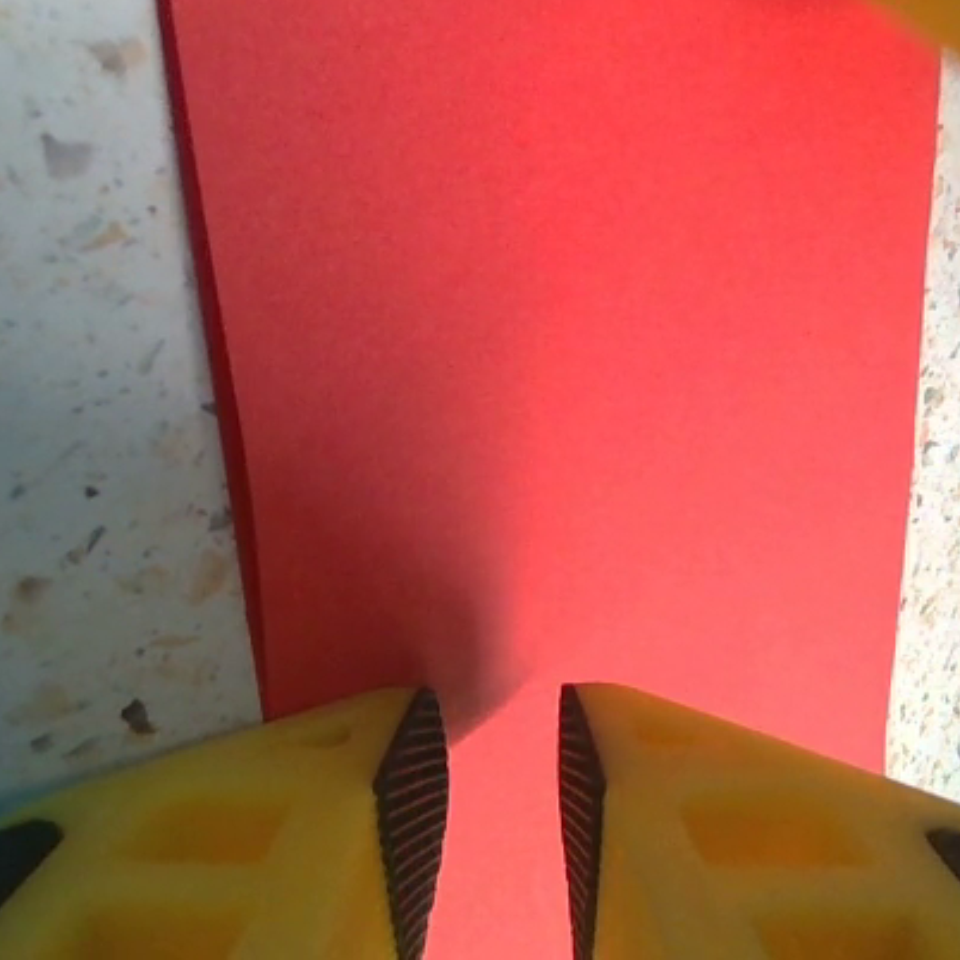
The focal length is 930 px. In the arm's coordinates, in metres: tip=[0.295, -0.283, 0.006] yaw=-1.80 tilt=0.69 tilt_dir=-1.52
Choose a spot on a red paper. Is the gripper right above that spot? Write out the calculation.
Red paper: pixel (548, 292)
Going straight down, the gripper lands at: (468, 711)
Error right in the picture ≈ 0.008 m
Error up in the picture ≈ 0.043 m
Picture right, in the arm's axes = (cos(yaw), sin(yaw)) = (cos(-1.80), sin(-1.80)) = (-0.227, -0.974)
Picture up, in the arm's axes = (-sin(yaw), cos(yaw)) = (0.974, -0.227)
Move = error right × picture right + error up × picture up = 0.008 × (-0.227, -0.974) + 0.043 × (0.974, -0.227) = (0.040, -0.018) m
Goal = tip + move = (0.295, -0.283) + (0.040, -0.018) = (0.335, -0.301) m
Distance to move = √(0.040² + (-0.018)²) = 0.044 m
Lined up (within 0.02 m)? 0.044 ≥ 0.02, so no
